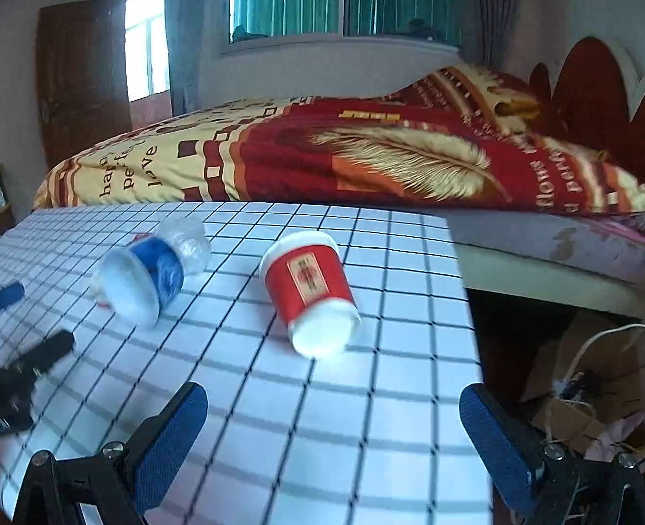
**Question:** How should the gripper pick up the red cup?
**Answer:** Grip it gently around its sides so that it doesn't get crushed.

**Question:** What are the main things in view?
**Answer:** Cups, a checked tabletop, a bed with a patterned blanket, a door, a window and curtains.

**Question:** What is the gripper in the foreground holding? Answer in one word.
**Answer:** Nothing

**Question:** Estimate the distance from the camera to the spot at pixel column 149, row 161. Use millimetres.
**Answer:** 538 mm

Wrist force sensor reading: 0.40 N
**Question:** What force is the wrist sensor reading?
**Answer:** The wrist force sensor reads 0.40 N.

